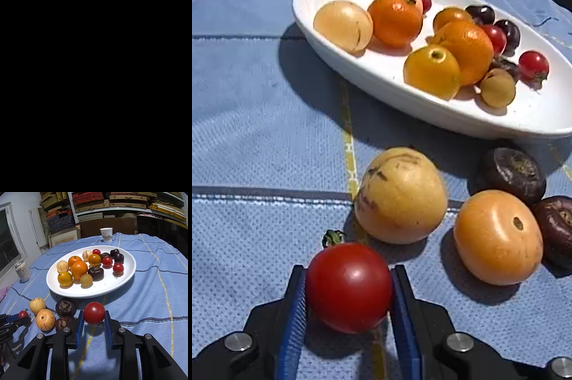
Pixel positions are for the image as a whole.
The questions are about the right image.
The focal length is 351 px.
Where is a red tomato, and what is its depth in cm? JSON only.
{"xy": [350, 288], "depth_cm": 10.6}
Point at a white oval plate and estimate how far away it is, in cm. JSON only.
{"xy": [552, 112], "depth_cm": 24.5}
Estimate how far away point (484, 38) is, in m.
0.215
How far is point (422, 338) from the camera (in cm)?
8.2
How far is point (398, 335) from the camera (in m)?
0.098
